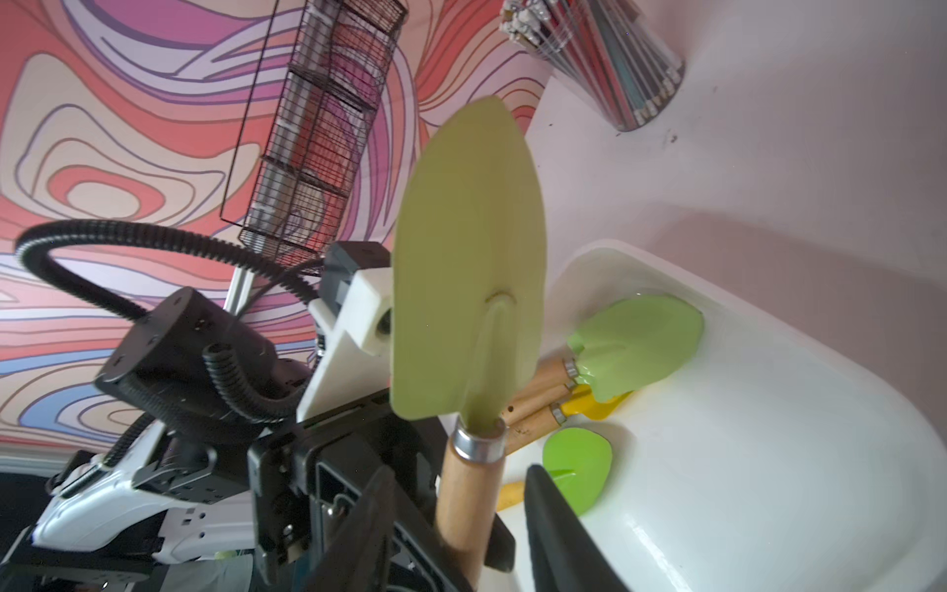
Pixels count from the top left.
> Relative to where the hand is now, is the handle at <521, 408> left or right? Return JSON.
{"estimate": "right"}
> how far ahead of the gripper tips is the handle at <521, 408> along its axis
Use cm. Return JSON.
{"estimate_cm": 19.6}
